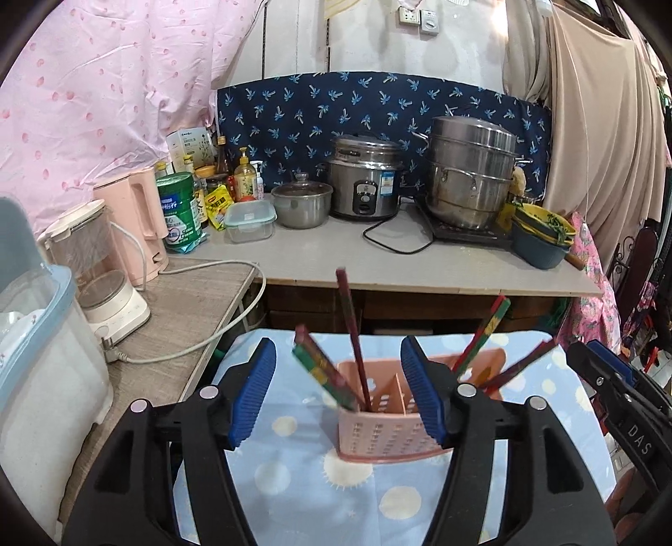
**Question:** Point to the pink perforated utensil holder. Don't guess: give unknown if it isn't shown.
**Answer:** 380,435

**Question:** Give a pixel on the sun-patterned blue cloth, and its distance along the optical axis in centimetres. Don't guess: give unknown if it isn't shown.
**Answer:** 294,462, 25.9 cm

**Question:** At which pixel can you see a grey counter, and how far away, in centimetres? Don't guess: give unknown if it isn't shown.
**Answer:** 336,261, 61.0 cm

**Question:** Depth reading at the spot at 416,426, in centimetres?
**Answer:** About 20.1 cm.

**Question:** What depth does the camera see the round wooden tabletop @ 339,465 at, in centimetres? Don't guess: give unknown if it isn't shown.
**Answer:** unknown

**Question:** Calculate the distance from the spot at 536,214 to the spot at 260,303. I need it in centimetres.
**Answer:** About 96.9 cm.

